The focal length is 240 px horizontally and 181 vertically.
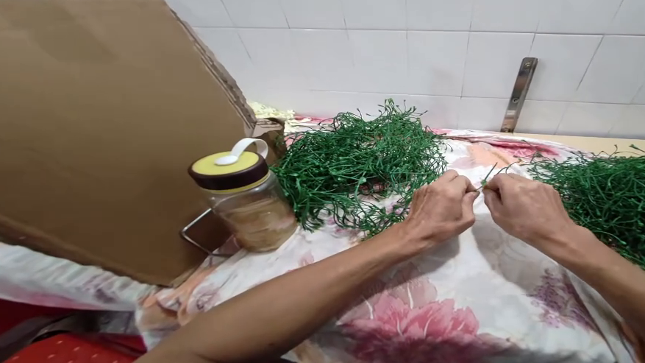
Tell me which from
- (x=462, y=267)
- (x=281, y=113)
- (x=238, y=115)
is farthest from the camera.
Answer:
(x=281, y=113)

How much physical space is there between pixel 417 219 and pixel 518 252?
169 mm

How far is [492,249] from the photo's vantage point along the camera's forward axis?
29.1 cm

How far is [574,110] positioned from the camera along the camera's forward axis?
410 millimetres

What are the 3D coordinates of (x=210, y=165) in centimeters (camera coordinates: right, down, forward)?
(-10.4, -2.5, 31.8)

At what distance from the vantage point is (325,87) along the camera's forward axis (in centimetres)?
71.7

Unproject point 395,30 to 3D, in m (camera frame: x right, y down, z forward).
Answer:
(0.148, -0.458, 0.486)

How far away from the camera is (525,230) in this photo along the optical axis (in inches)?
8.16

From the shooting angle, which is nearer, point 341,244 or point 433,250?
point 433,250

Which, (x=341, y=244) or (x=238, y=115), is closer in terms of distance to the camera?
(x=341, y=244)

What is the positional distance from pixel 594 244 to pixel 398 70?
2.037ft

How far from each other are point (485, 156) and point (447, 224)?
0.326 meters

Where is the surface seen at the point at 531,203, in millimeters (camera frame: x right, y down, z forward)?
(220, 38, 204)

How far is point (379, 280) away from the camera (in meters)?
0.324

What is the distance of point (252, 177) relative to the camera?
32.1 centimetres

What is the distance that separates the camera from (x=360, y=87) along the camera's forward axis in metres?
0.659

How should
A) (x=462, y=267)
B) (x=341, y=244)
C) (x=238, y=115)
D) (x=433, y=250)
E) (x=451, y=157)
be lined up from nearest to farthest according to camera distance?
(x=462, y=267), (x=433, y=250), (x=341, y=244), (x=238, y=115), (x=451, y=157)

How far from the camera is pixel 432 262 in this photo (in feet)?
1.024

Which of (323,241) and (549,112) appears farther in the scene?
(549,112)

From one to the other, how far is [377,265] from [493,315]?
0.494 feet

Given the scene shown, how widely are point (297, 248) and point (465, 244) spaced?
0.245 metres

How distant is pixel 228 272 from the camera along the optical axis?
410 mm

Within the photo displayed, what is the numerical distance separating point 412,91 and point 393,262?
569 mm
